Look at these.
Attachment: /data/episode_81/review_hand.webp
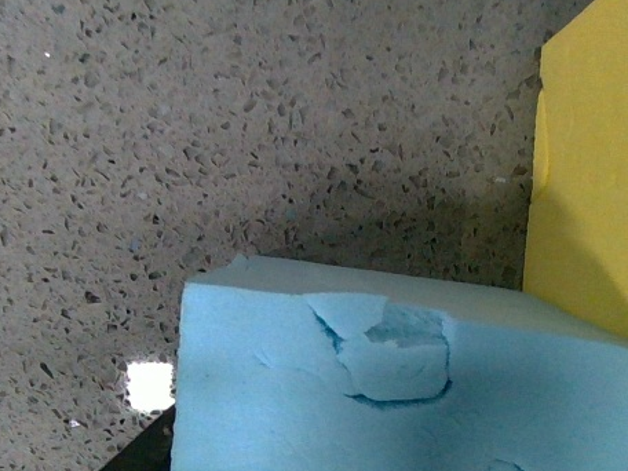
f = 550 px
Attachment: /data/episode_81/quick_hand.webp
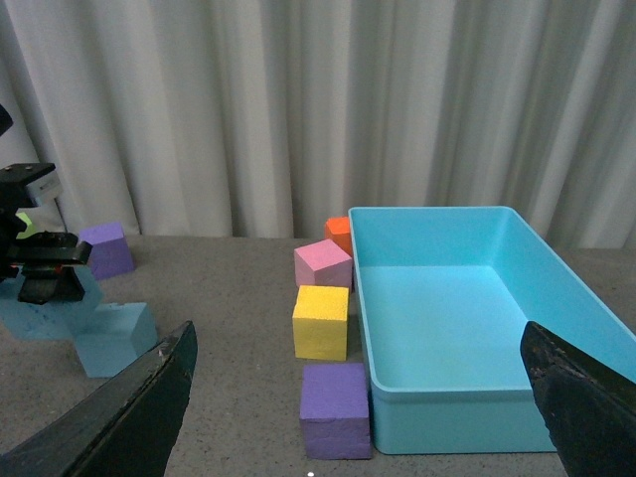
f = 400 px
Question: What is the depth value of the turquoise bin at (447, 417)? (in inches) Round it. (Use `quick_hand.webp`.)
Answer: 13 inches

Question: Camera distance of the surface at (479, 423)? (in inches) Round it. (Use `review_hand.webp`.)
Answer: 3 inches

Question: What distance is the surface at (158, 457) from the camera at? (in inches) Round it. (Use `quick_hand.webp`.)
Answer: 3 inches

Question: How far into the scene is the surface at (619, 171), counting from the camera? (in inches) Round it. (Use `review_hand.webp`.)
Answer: 3 inches

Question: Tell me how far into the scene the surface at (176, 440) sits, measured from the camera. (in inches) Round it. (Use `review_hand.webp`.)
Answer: 3 inches

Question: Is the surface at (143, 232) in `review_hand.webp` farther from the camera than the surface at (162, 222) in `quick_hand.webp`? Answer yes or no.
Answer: no

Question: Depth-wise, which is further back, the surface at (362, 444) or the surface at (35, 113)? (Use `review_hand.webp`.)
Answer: the surface at (35, 113)

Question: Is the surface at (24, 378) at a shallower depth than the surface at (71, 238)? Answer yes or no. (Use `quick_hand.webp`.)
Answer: no

